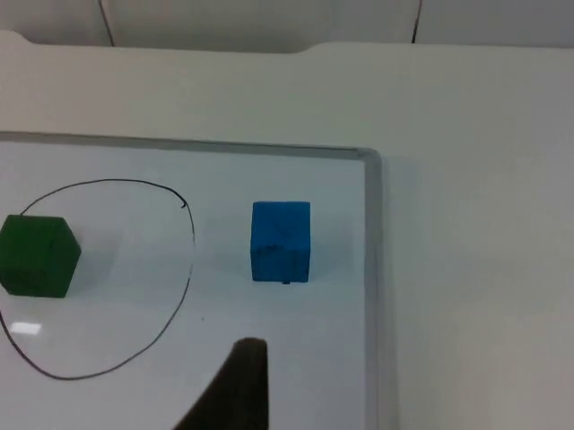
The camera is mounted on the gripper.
(1) Determine whether the spot at column 194, row 160 or the blue cube at pixel column 281, row 241 is closer to the camera.
Solution: the blue cube at pixel column 281, row 241
(2) Tell me how far into the scene the green cube at pixel column 35, row 255 sits, measured from the camera. Roughly is fine.
Solution: 17 inches
(3) Quick one: depth of the spot at column 492, row 279? Roughly is fine.
Solution: 19 inches
(4) What is the distance between the spot at column 401, row 188 and the spot at column 194, row 160, measured point to point? Roughly is fine.
Solution: 8 inches
(5) How far does the spot at column 191, row 381 lie from the point of view of this shot? Roughly is fine.
Solution: 17 inches
(6) Depth order question: does the spot at column 120, row 407 come after the spot at column 401, row 188 going away from the camera? (yes/no)
Solution: no
